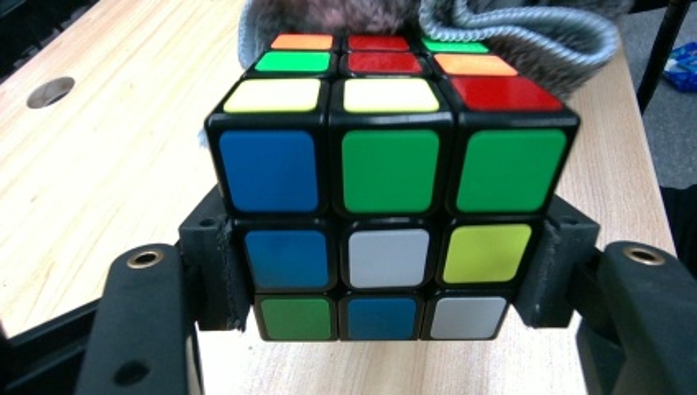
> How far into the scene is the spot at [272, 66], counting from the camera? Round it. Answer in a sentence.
The camera sees the spot at [272, 66] at a depth of 0.08 meters.
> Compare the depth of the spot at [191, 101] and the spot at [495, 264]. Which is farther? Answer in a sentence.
Measured from the camera, the farther of the spot at [191, 101] and the spot at [495, 264] is the spot at [191, 101].
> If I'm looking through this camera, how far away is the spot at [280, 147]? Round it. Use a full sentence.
The distance between the camera and the spot at [280, 147] comes out to 0.06 meters.
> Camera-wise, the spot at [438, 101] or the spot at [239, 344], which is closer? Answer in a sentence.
Looking at the spot at [438, 101] and the spot at [239, 344], what sits nearer the lens is the spot at [438, 101].
